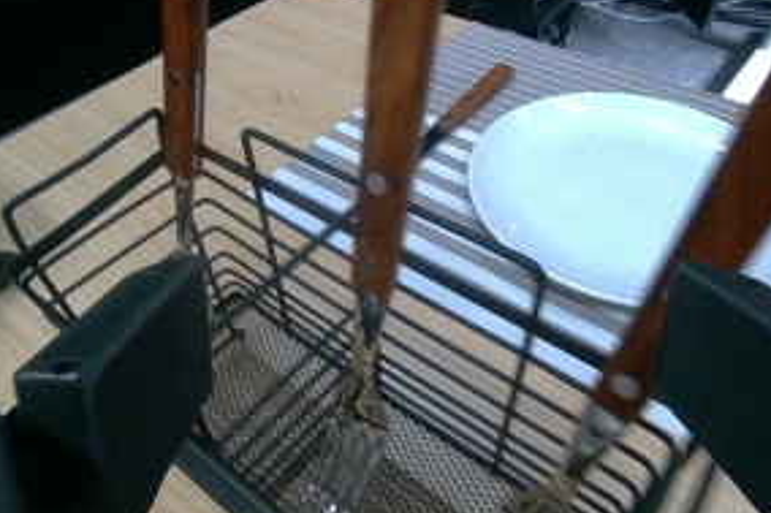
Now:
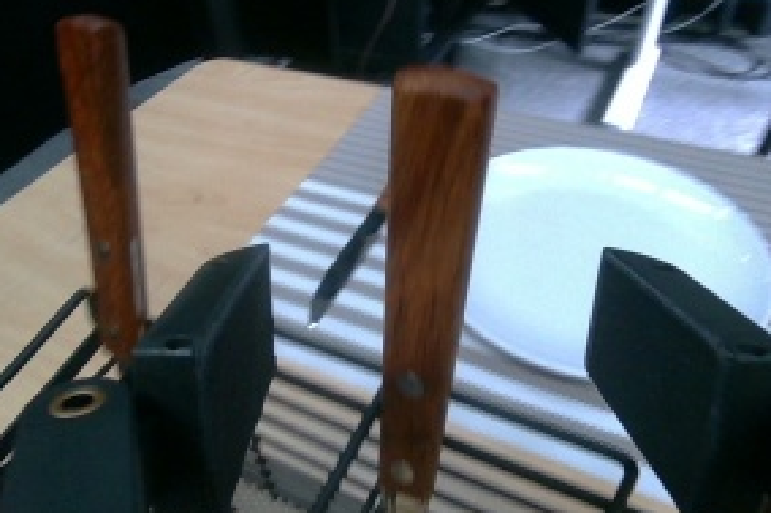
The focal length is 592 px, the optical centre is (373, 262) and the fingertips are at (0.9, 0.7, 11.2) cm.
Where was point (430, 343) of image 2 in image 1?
[393, 145]
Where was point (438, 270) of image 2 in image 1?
[400, 79]
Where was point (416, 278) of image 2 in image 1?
[385, 84]
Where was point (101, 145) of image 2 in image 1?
out of view
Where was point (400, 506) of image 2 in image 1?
[365, 301]
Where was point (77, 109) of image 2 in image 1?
out of view
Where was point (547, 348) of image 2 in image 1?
[574, 272]
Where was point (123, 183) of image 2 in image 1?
[195, 21]
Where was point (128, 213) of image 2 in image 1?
[197, 48]
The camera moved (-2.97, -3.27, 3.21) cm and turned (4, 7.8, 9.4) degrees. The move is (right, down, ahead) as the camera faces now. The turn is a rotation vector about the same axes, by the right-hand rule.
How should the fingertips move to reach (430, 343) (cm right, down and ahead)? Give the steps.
Same point in image 1: (393, 145)
Lens distortion: small
Corrected for the turn = (393, 145) rotated by (-4, -7.8, -9.4) degrees = (297, 192)
Disparity in y = 192 - 343 = -151 px
Pixels from centre = 192 - 262 = -70 px
Depth = (focal length * move down - pixels from centre * move ahead) / disparity = (592 * (-3.27) - (-70) * 3.21) / (-151) = (-1935.84 - (-224.7)) / (-151) = -1711.14 / (-151) = 11.3 cm
Right of the camera = (x - centre x) * depth / focal length = (430 - 373) * 11.3 / 592 = 1.1 cm
Down from the camera = (y - centre y) * depth / focal length = (343 - 262) * 11.3 / 592 = 1.5 cm
From the fingertips = (right, down, depth) - fingertips = (1.1, 1.5, 11.3) - (0.9, 0.7, 11.2) = (0.2, 0.8, 0.1) cm
If I closed now, would that point be between the fingertips? yes
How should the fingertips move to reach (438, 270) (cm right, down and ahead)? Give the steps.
Same point in image 1: (400, 79)
Lens distortion: small
Corrected for the turn = (400, 79) rotated by (-4, -7.8, -9.4) degrees = (293, 127)
Disparity in x = 293 - 438 = -145 px
Pixels from centre = 293 - 373 = -80 px
Depth = (focal length * move right - pixels from centre * move ahead) / disparity = (592 * (-2.97) - (-80) * 3.21) / (-145) = (-1758.24 - (-256.8)) / (-145) = -1501.44 / (-145) = 10.4 cm
Right of the camera = (x - centre x) * depth / focal length = (438 - 373) * 10.4 / 592 = 1.1 cm
Down from the camera = (y - centre y) * depth / focal length = (270 - 262) * 10.4 / 592 = 0.1 cm
From the fingertips = (right, down, depth) - fingertips = (1.1, 0.1, 10.4) - (0.9, 0.7, 11.2) = (0.2, -0.6, -0.8) cm
If I closed now, would that point be between the fingertips? yes
